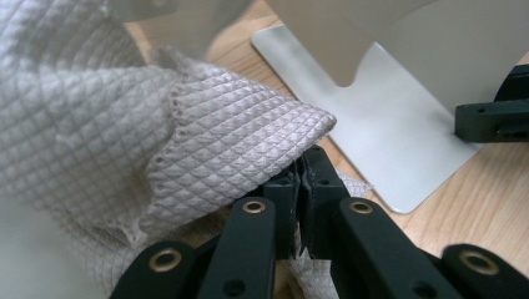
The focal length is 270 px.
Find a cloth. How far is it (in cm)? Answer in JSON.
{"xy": [140, 142], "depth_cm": 7.6}
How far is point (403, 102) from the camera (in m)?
0.169
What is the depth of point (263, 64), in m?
0.164
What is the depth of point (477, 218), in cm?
13.9
